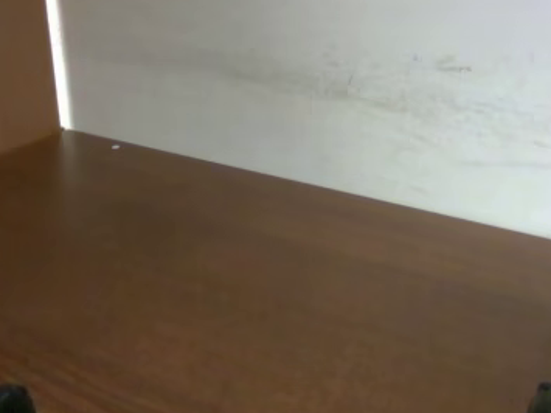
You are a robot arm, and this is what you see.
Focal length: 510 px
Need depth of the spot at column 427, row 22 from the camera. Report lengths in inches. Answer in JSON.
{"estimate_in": 21.1}
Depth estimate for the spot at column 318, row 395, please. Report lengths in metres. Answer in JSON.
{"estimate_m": 0.333}
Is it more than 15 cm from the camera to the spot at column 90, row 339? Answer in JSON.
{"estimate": true}
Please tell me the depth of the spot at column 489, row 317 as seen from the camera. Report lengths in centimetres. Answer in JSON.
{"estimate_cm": 42.8}
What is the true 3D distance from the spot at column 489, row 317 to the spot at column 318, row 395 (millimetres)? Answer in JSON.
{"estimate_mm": 186}
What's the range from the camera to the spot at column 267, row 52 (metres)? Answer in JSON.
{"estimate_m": 0.611}
